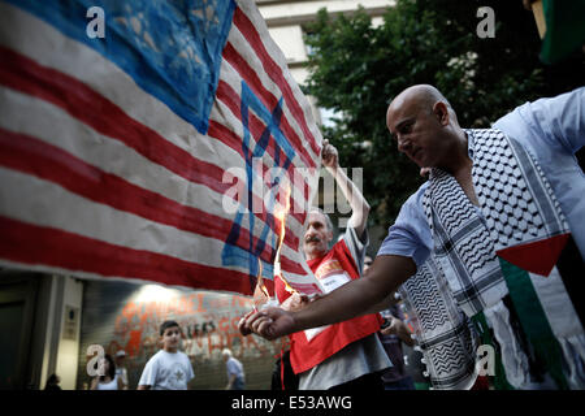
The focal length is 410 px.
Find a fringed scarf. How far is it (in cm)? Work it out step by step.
Location: (441, 329)
Opposite edges: (419, 268), (462, 389)
Size in pixels = √((462 - 419)² + (389 - 268)²) = 128 px
Physical size ≈ 43.0 cm
Distance = focal length × physical size / size in pixels = 410 × 43.0 / 128 = 137.7 cm
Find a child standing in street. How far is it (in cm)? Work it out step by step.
Location: (168, 363)
Opposite edges: (161, 389), (176, 323)
Size in pixels = √((176 - 161)² + (389 - 323)²) = 68 px
Physical size ≈ 46.4 cm
Distance = focal length × physical size / size in pixels = 410 × 46.4 / 68 = 279.8 cm
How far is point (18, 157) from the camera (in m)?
0.605
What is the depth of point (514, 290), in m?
1.024
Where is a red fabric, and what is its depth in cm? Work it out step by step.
Location: (333, 332)
Opposite edges: (312, 367), (343, 241)
Size in pixels = √((343 - 312)² + (367 - 241)²) = 130 px
Physical size ≈ 52.3 cm
Distance = focal length × physical size / size in pixels = 410 × 52.3 / 130 = 164.9 cm
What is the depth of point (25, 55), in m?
0.610
